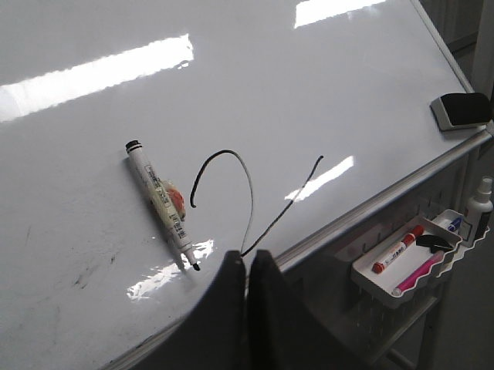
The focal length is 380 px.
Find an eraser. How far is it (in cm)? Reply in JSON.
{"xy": [460, 111], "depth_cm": 61.2}
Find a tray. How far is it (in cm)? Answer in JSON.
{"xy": [408, 261], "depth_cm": 62.1}
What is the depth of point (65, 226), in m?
0.336
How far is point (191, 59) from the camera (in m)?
0.440
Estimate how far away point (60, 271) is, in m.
0.325
